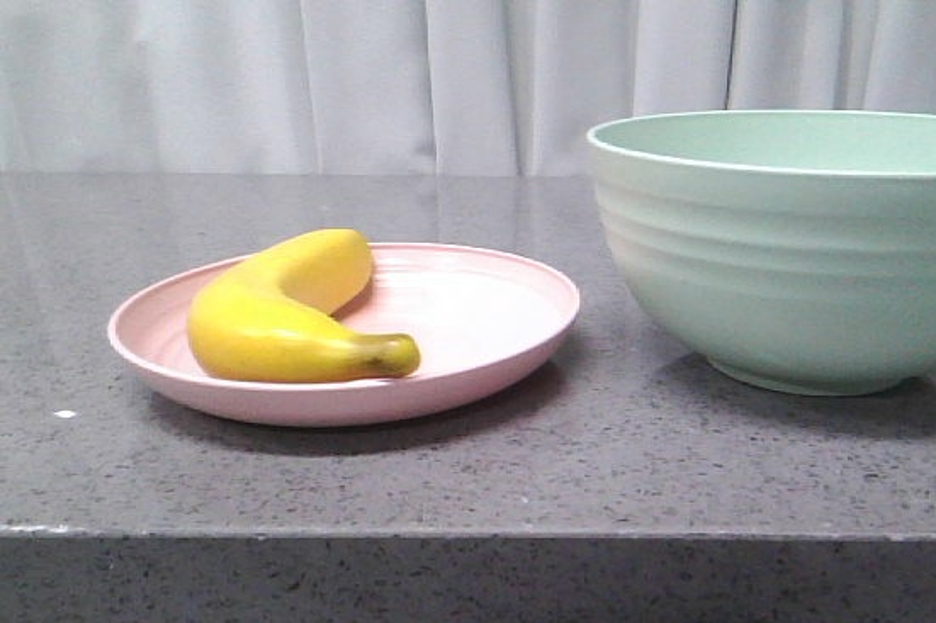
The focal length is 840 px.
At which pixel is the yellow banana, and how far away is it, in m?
(270, 318), 0.285 m
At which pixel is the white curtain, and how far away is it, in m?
(89, 87), 0.805 m
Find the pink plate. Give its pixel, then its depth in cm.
(481, 314), 42.9 cm
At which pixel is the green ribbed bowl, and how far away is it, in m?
(795, 253), 0.270 m
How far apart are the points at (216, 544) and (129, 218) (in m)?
0.724
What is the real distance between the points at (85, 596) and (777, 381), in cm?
26.0
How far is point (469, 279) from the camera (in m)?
0.448
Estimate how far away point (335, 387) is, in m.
0.279
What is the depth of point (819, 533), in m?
0.252
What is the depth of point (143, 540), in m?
0.252
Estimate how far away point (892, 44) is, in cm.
78.0
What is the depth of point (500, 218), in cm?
85.2
